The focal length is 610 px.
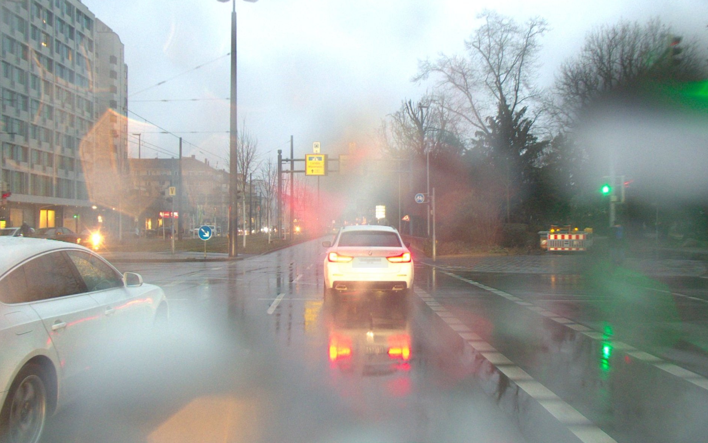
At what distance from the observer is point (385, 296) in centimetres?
1133

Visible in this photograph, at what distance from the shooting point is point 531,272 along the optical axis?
35934 millimetres

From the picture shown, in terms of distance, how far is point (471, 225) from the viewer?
3536 centimetres

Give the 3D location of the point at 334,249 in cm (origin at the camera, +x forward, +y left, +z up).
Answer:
(1149, 37, -50)

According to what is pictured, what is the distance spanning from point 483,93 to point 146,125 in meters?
30.8

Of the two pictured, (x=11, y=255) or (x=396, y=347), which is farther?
(x=396, y=347)

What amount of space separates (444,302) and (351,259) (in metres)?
1.90

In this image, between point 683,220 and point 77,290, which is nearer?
point 77,290

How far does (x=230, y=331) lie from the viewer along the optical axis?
85.5ft

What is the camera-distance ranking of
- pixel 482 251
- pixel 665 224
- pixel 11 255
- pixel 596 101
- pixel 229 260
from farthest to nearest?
1. pixel 665 224
2. pixel 596 101
3. pixel 482 251
4. pixel 229 260
5. pixel 11 255

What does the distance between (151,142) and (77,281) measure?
26551 millimetres

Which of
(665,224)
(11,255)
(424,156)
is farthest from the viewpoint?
(665,224)

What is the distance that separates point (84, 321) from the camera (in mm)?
4577

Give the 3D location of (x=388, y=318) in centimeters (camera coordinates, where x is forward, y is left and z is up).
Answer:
(1133, -64, -172)

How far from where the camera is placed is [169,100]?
1171 inches

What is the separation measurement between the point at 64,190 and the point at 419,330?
259 feet

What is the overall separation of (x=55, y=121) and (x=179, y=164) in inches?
2213

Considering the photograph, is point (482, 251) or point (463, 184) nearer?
point (482, 251)

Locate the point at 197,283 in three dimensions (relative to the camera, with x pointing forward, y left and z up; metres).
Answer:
(26.14, 6.69, -2.53)

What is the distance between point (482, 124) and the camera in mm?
52754

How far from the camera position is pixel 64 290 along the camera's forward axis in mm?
4426

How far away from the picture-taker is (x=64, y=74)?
262ft

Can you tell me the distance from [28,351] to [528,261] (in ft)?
113
